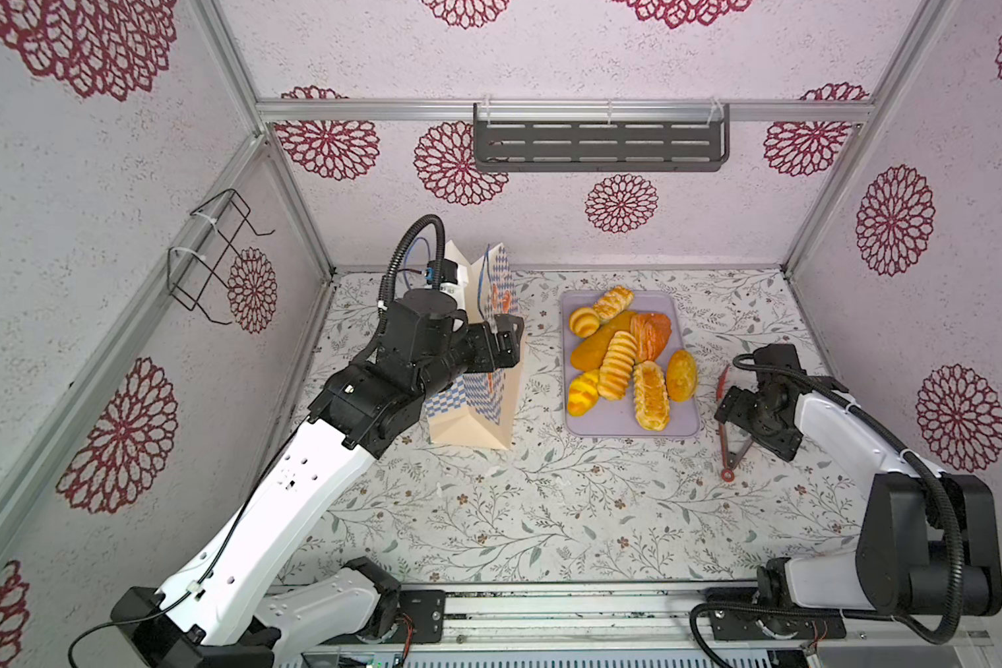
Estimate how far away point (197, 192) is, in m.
0.811
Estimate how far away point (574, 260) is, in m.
1.274
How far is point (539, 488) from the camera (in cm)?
88.7
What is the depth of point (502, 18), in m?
0.838
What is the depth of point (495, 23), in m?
0.843
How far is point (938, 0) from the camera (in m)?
0.795
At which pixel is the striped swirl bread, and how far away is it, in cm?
(613, 380), 97.2 cm
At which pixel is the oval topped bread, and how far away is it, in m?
(652, 402), 0.950 m
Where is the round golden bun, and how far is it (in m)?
(682, 370), 0.989 m
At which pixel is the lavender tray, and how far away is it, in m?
(608, 417), 0.976 m
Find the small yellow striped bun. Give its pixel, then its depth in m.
(584, 391), 0.977 m
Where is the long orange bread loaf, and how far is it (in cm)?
(589, 355), 102.2 cm
